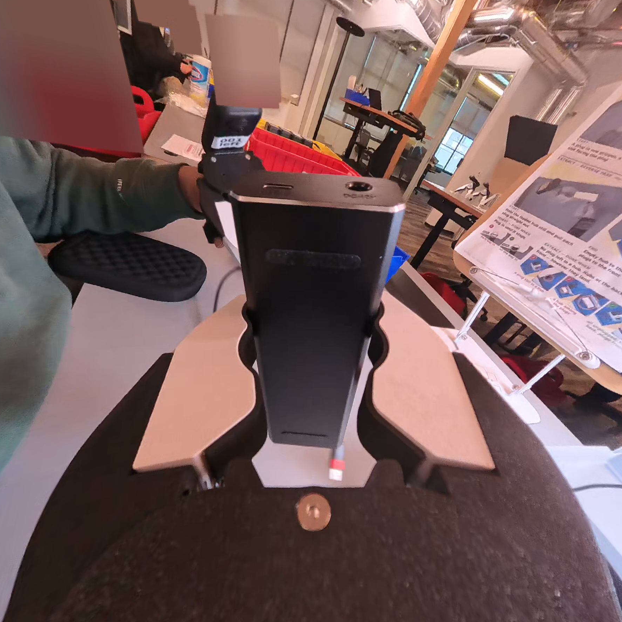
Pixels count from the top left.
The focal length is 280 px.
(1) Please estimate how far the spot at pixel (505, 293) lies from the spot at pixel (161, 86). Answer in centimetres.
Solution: 314.8 centimetres
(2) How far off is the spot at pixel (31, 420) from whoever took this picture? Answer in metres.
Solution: 0.228 metres
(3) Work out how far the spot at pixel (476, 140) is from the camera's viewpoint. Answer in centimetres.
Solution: 451.7 centimetres
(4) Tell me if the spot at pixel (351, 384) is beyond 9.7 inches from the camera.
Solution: nope
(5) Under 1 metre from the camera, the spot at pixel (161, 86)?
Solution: nope
